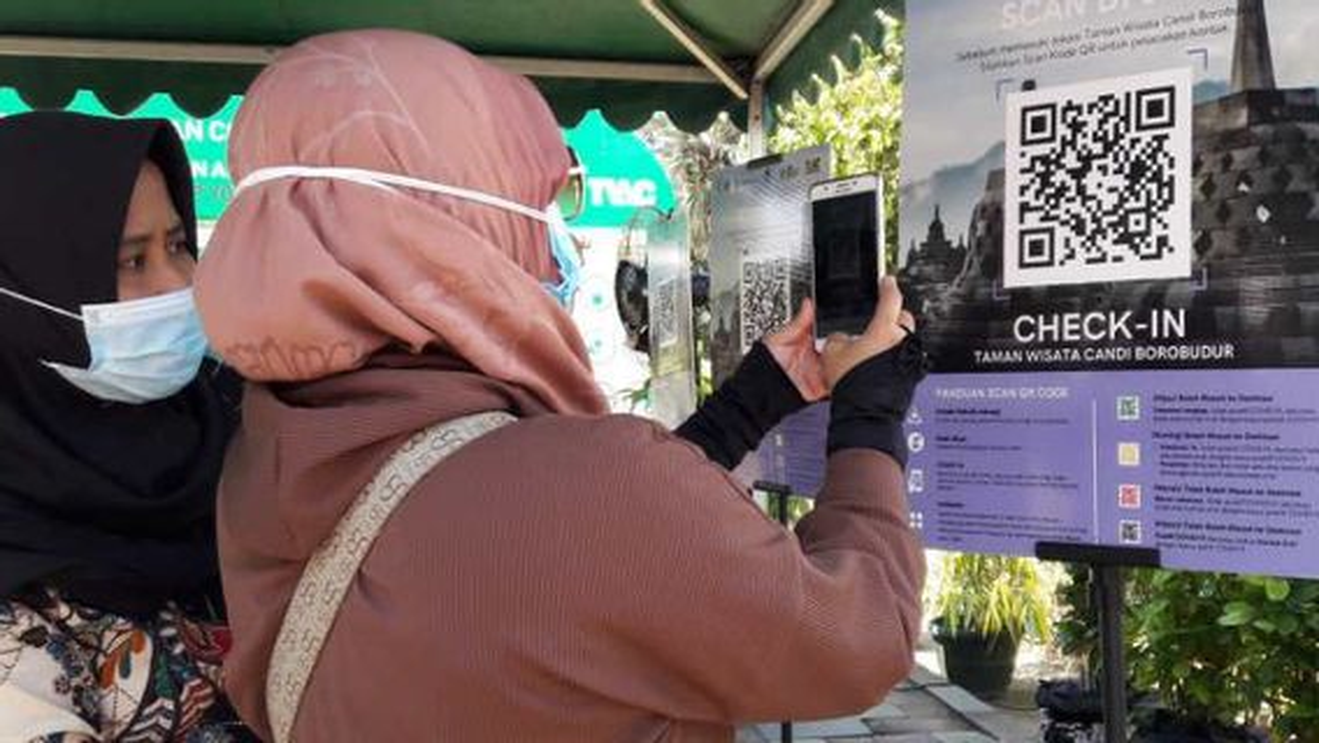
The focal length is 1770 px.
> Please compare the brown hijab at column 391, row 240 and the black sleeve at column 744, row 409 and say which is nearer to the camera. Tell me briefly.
The brown hijab is closer to the camera.
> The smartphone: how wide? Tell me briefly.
0.06m wide.
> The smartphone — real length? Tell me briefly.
Looks like 0.14m.
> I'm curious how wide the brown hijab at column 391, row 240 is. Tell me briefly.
It measures about 0.31m.
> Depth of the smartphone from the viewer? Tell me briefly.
That's 1.64m.
